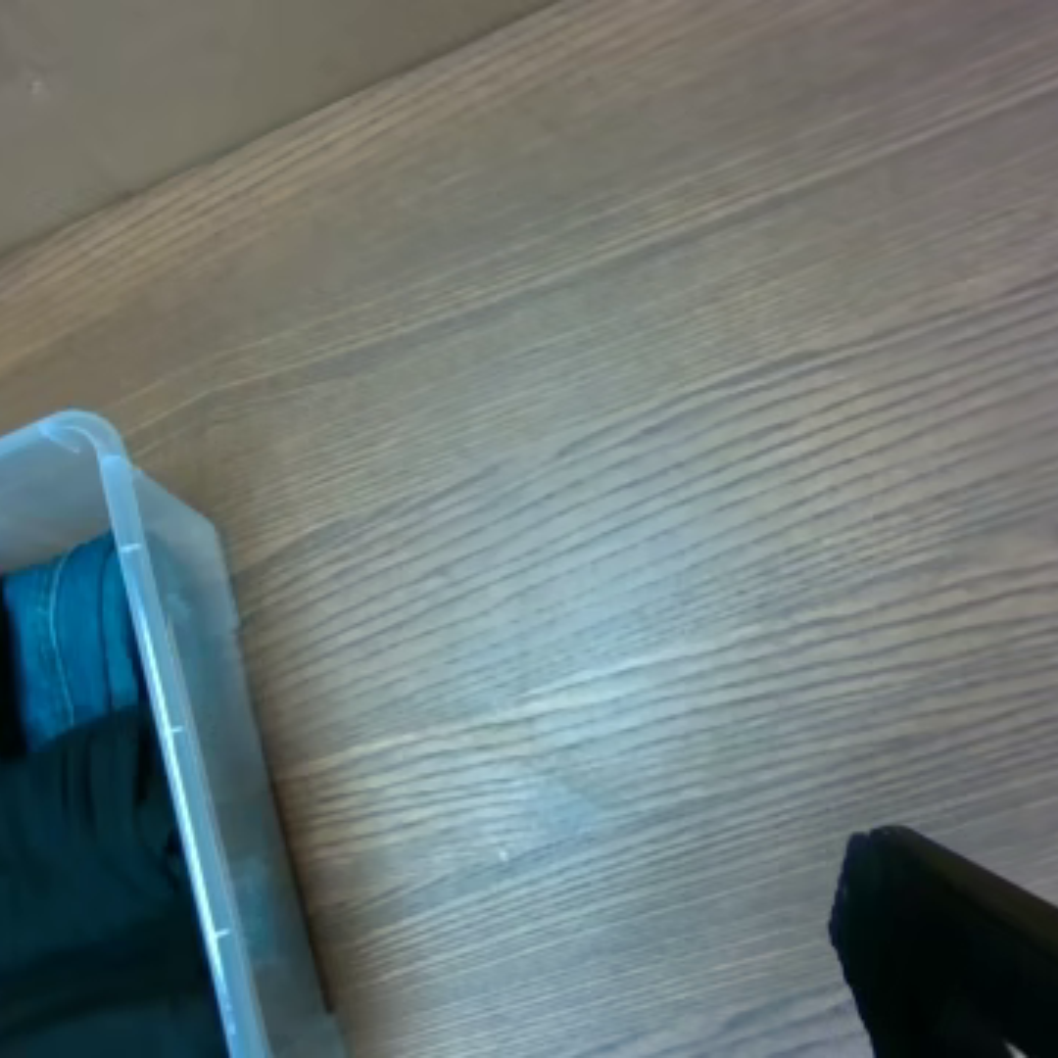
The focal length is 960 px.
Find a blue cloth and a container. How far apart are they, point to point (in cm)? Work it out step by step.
Blue cloth: at (66, 598), depth ~ 47.3 cm
Container: at (45, 486), depth ~ 46.3 cm
Difference across the image ~ 5.5 cm
Depth difference = 47.3 - 46.3 = 1.0 cm
Straight-line distance = sqrt(difference across the image**2 + depth difference**2) = sqrt(5.5**2 + 1.0**2) = 5.6 cm
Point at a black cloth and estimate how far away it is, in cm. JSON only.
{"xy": [80, 959], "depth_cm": 41.0}
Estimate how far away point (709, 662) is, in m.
0.46
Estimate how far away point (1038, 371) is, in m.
0.45
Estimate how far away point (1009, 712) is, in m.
0.42
